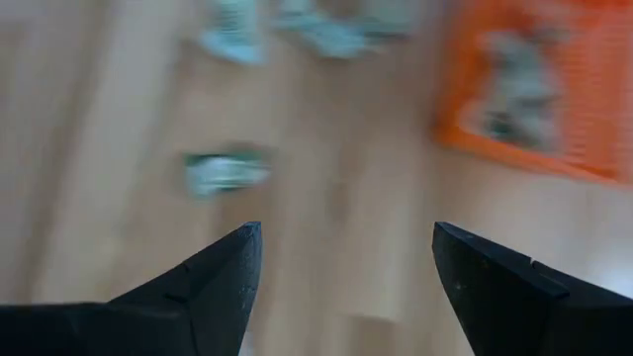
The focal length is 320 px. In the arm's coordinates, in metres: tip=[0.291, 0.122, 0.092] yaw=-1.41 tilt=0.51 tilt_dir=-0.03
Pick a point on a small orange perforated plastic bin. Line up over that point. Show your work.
Small orange perforated plastic bin: at (589, 59)
Spot straight below the gripper: (319, 229)
Error right in the picture ≈ 0.201 m
Error up in the picture ≈ 0.125 m
Picture right, in the arm's axes = (cos(yaw), sin(yaw)) = (cos(-1.41), sin(-1.41)) = (0.160, -0.987)
Picture up, in the arm's axes = (-sin(yaw), cos(yaw)) = (0.987, 0.160)
Move = error right × picture right + error up × picture up = 0.201 × (0.160, -0.987) + 0.125 × (0.987, 0.160) = (0.156, -0.178) m
Target = tip + move = (0.291, 0.122) + (0.156, -0.178) = (0.447, -0.056) m
Distance to move = √(0.156² + (-0.178)²) = 0.237 m
Lined up before the move (within 0.02 m)? 0.237 ≥ 0.02, so no
